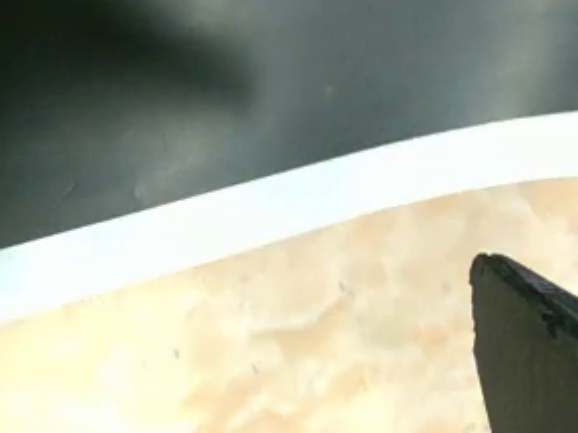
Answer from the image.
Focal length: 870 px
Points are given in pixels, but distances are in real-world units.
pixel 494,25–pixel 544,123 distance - 3.5 cm
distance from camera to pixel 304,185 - 19.9 cm
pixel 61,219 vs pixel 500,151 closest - Pixel 61,219
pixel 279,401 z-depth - 23.1 cm
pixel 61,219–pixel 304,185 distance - 5.6 cm
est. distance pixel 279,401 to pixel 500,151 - 8.6 cm
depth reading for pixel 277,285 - 21.2 cm
